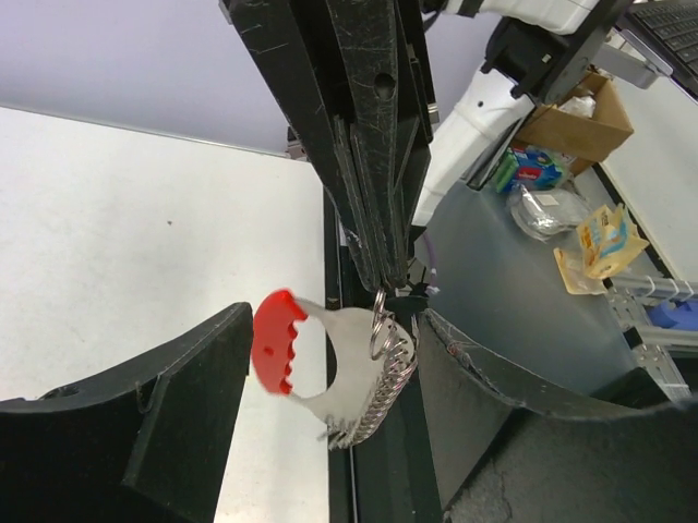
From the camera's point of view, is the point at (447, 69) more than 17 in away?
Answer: yes
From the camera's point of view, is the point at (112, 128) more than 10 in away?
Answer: yes
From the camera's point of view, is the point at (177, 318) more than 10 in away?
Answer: yes
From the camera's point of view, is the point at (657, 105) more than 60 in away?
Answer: yes
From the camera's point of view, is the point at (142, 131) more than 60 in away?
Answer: no
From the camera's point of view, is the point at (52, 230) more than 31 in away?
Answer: no
